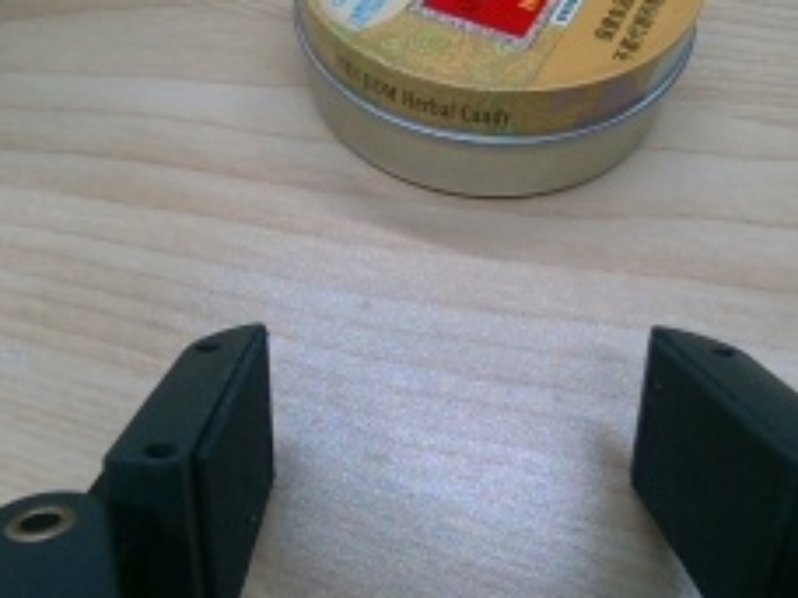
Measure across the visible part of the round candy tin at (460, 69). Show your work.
True size ≈ 6.2 cm
Edge pixels: (309, 69), (684, 69)
Apparent size = 684 − 309 = 375 px
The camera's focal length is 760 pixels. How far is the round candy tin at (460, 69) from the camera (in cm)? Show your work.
Depth = focal length × true size ÷ apparent size = 760 × 6.2 ÷ 375 = 12.6 cm
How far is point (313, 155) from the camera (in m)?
0.14
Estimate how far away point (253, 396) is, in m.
0.09
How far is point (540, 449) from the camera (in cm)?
11.0
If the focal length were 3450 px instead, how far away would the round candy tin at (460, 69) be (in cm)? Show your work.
Depth = focal length × true size ÷ apparent size = 3450 × 6.2 ÷ 375 = 57.0 cm
